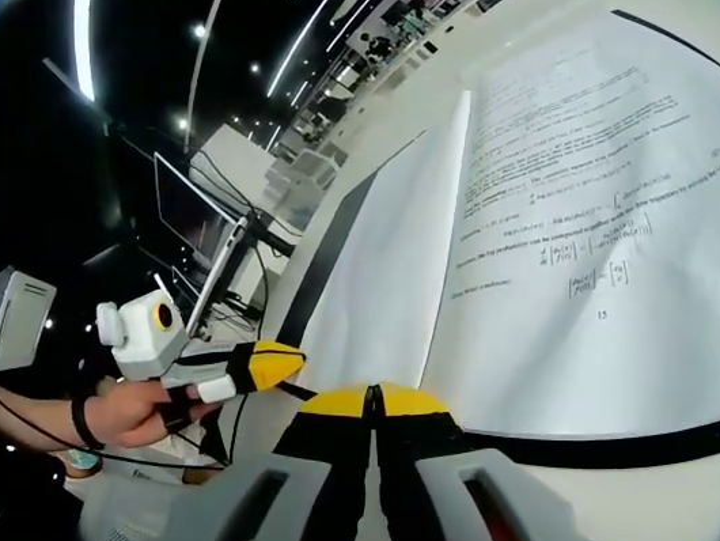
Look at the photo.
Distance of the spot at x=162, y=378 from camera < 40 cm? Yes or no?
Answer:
Yes
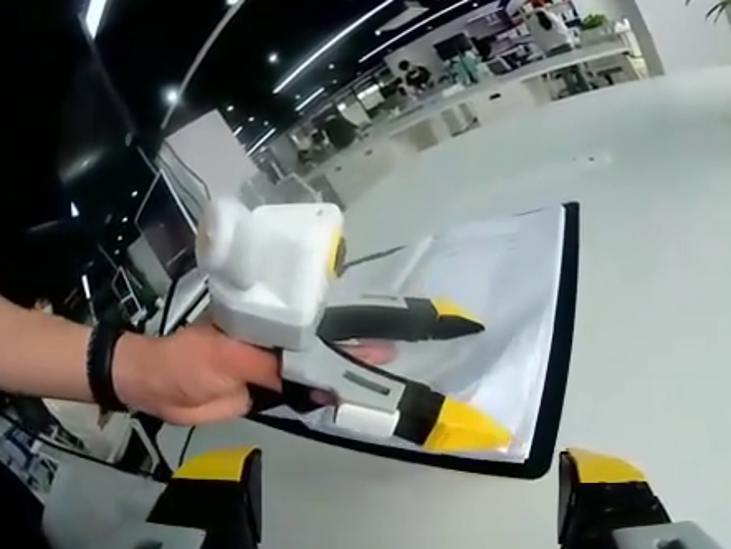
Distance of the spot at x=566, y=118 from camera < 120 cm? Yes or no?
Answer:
Yes
